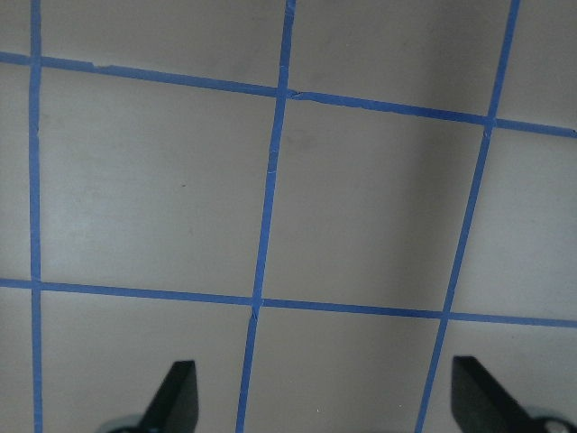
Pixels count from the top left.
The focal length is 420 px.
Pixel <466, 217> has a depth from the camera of 19.6 inches.
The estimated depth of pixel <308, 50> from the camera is 17.2 inches.
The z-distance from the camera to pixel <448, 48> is 17.7 inches.
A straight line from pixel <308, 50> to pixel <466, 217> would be 10.4 inches long.
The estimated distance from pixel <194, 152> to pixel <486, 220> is 13.7 inches.
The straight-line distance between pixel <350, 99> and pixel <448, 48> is 4.7 inches.
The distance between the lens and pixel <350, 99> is 17.8 inches.
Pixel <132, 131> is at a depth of 17.2 inches.
